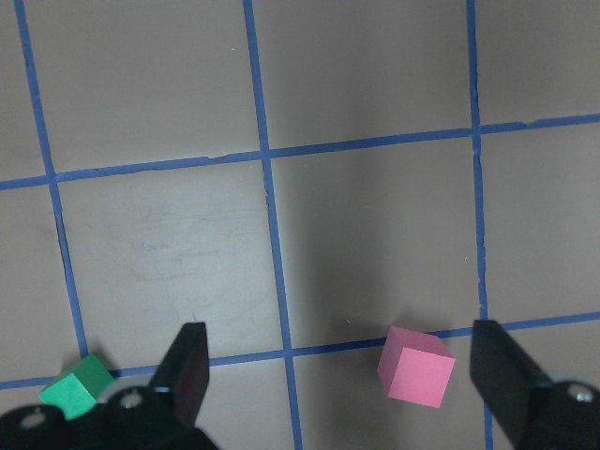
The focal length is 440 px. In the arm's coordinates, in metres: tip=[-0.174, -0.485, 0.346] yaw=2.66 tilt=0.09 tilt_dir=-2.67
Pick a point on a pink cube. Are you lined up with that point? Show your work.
Pink cube: pixel (415, 366)
Spot straight below the gripper: (308, 218)
Error right in the picture ~ 0.112 m
Error up in the picture ~ -0.157 m
Picture right, in the arm's axes = (cos(yaw), sin(yaw)) = (cos(2.66), sin(2.66)) = (-0.886, 0.463)
Picture up, in the arm's axes = (-sin(yaw), cos(yaw)) = (-0.463, -0.886)
Move = error right * picture right + error up * picture up = 0.112 * (-0.886, 0.463) + (-0.157) * (-0.463, -0.886) = (-0.027, 0.191) m
Target = tip + move = (-0.174, -0.485) + (-0.027, 0.191) = (-0.201, -0.294) m
Distance to move = sqrt((-0.027)**2 + 0.191**2) = 0.193 m
Lined up (within 0.02 m)? 0.193 >= 0.02, so no
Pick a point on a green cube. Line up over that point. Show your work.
Green cube: pixel (73, 391)
Spot straight below the gripper: (308, 218)
Error right in the picture ~ -0.259 m
Error up in the picture ~ -0.178 m
Picture right, in the arm's axes = (cos(yaw), sin(yaw)) = (cos(2.66), sin(2.66)) = (-0.886, 0.463)
Picture up, in the arm's axes = (-sin(yaw), cos(yaw)) = (-0.463, -0.886)
Move = error right * picture right + error up * picture up = -0.259 * (-0.886, 0.463) + (-0.178) * (-0.463, -0.886) = (0.312, 0.038) m
Target = tip + move = (-0.174, -0.485) + (0.312, 0.038) = (0.138, -0.447) m
Distance to move = sqrt(0.312**2 + 0.038**2) = 0.314 m
Already lined up (within 0.02 m)? 0.314 >= 0.02, so no
